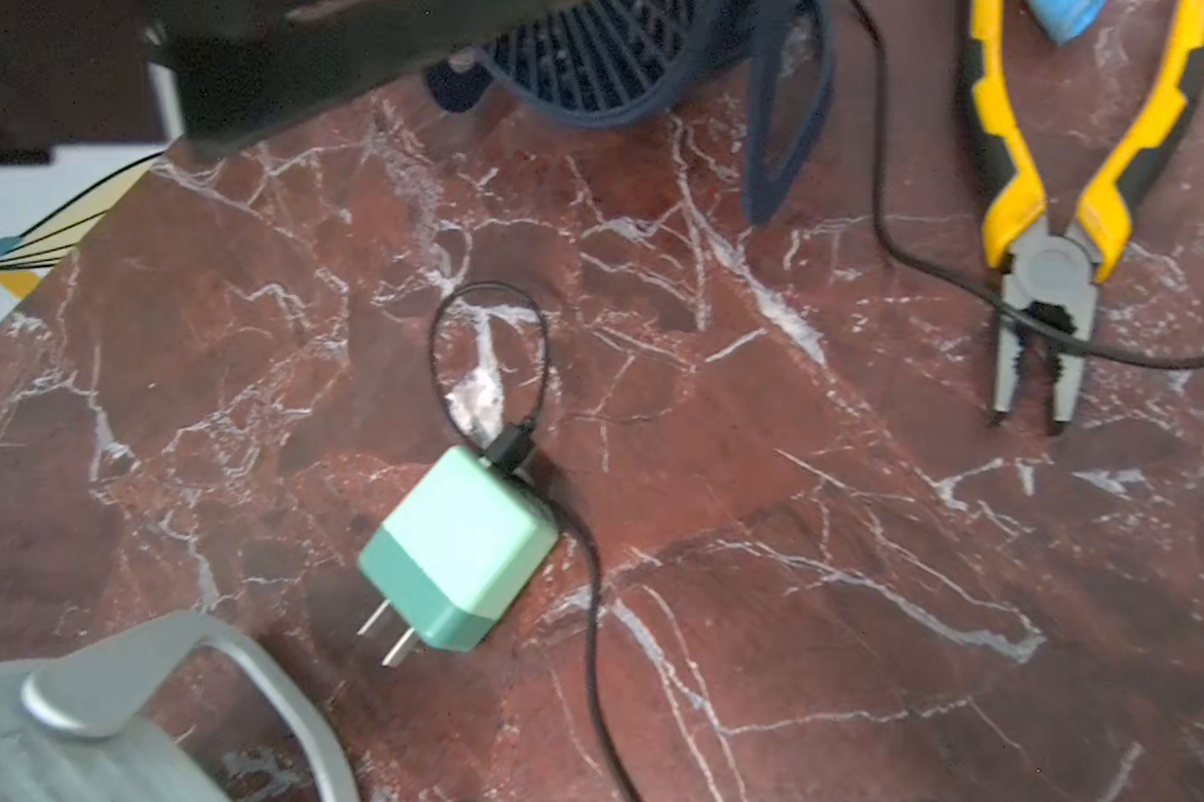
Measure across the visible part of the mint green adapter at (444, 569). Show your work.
True span ~ 4.5 cm
Endpoints: (383, 521), (501, 614)
Span in pixels = sqrt((501 - 383)**2 + (614 - 521)**2) = 150 px
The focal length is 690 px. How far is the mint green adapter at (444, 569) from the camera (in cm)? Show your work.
Distance = focal length * true span / span in pixels = 690 * 4.5 / 150 = 20.7 cm
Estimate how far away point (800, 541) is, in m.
0.211
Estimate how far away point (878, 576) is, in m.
0.203
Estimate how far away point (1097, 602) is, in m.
0.188
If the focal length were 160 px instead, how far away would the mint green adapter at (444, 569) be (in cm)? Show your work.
Distance = focal length * true span / span in pixels = 160 * 4.5 / 150 = 4.8 cm
